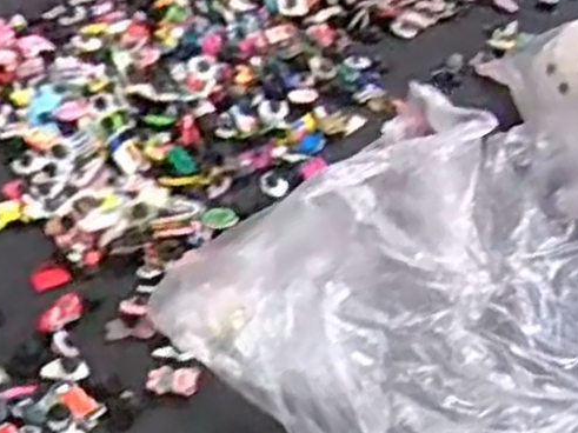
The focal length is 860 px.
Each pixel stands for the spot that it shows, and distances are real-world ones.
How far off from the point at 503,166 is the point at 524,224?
0.043 metres

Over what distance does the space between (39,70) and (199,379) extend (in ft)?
1.248

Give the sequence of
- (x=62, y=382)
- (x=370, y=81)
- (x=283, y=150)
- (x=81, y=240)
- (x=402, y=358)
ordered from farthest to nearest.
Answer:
(x=370, y=81), (x=283, y=150), (x=81, y=240), (x=62, y=382), (x=402, y=358)

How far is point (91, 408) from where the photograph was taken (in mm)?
527

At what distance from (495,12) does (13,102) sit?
0.473 metres

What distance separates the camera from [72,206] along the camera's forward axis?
0.666m

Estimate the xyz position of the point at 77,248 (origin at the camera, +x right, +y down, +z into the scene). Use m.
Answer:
(-0.143, 0.024, 0.629)

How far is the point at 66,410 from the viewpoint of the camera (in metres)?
0.524

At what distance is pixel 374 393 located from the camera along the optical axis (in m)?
0.475

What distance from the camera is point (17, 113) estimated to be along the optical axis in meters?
0.761

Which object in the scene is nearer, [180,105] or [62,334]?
[62,334]

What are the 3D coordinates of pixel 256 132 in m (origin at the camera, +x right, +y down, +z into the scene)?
(-0.025, -0.068, 0.740)

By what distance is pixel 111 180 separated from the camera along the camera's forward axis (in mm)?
684

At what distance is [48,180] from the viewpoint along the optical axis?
2.283 feet

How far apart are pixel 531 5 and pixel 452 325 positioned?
0.560 meters

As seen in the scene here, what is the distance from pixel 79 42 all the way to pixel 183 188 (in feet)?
0.746

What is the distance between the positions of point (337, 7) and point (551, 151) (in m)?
0.360

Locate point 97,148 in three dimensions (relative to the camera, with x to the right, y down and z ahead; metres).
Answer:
(-0.145, -0.050, 0.713)

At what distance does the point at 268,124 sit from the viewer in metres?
0.751

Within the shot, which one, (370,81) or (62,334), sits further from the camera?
(370,81)

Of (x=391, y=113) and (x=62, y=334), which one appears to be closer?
(x=62, y=334)

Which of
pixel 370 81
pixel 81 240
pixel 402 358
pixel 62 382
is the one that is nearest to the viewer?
pixel 402 358

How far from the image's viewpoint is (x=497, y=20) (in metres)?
0.886
